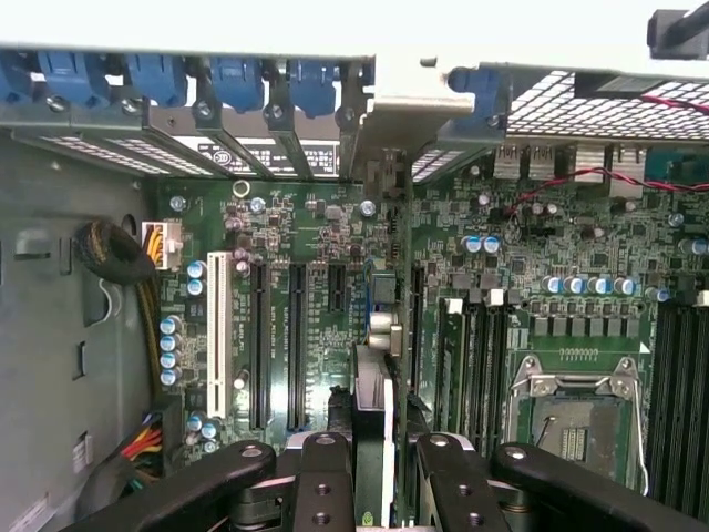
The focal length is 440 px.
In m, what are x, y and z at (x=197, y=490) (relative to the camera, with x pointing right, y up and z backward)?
(-0.030, -0.043, -0.084)

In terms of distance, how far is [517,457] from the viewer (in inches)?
3.89

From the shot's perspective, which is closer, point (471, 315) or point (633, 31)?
point (633, 31)

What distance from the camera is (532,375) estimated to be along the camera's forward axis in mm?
239

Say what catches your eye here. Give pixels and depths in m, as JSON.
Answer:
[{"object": "gpu", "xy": [373, 426], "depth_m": 0.123}, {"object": "motherboard", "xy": [321, 321], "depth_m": 0.236}]

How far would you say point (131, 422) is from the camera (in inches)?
8.51

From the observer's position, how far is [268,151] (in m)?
0.157

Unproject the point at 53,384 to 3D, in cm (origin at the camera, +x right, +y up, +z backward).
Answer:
(-11.1, -4.2, -16.0)

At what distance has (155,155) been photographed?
16.4 centimetres

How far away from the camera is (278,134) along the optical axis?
0.129 m

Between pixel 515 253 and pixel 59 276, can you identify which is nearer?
pixel 59 276

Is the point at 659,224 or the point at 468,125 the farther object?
the point at 659,224

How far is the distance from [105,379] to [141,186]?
0.096m

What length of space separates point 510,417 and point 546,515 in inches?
6.24

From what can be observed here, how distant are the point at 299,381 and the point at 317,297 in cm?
4.7

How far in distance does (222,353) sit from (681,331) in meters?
0.249

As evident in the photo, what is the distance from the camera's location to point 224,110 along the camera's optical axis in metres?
0.122

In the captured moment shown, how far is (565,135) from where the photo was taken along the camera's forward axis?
0.195 meters
